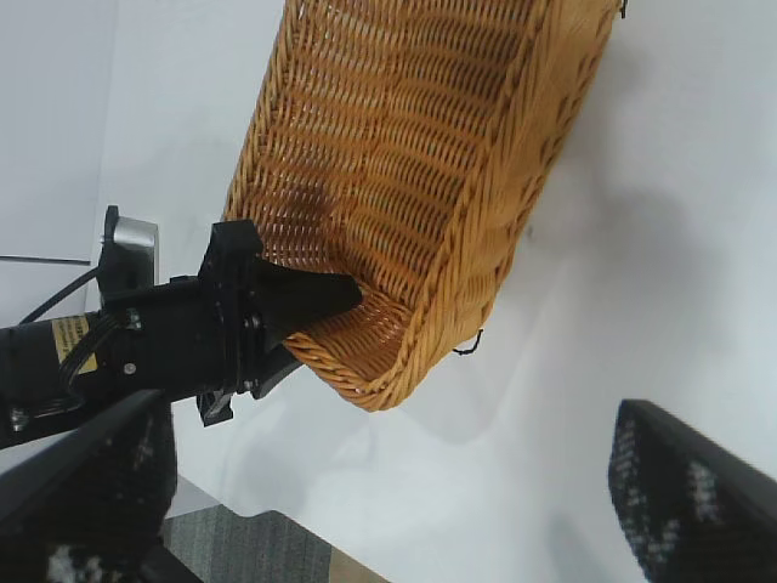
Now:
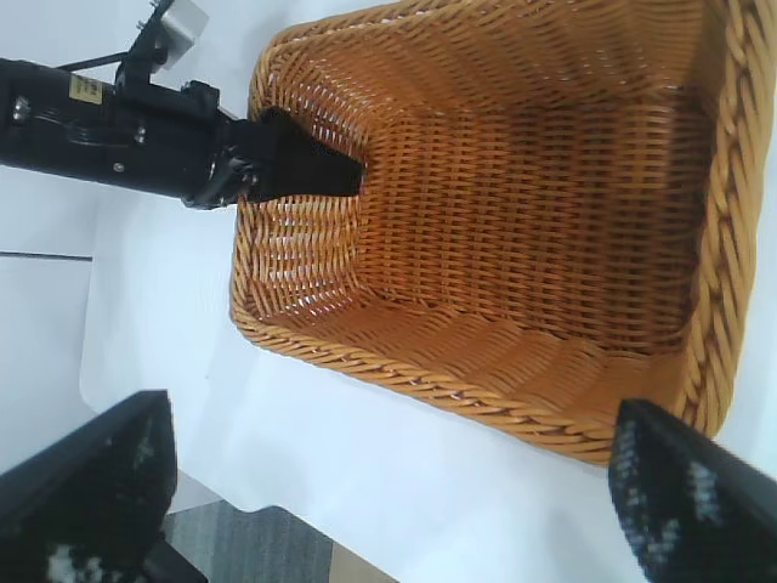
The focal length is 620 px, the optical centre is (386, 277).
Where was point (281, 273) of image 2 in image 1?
hidden
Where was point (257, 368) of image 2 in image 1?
hidden
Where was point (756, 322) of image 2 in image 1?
[754, 327]
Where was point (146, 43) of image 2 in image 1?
moved
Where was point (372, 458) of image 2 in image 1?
[370, 463]
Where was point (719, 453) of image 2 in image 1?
on the gripper
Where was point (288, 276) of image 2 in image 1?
hidden
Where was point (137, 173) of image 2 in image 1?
moved
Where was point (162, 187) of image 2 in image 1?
moved
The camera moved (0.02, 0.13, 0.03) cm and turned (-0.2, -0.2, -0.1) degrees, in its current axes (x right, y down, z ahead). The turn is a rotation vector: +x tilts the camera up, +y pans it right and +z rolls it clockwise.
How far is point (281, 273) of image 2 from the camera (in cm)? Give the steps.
Match in image 1: hidden, so can't triangulate
Depth ≈ 39.6 cm
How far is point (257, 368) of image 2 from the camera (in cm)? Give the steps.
Match in image 1: hidden, so can't triangulate
Depth ≈ 53.6 cm
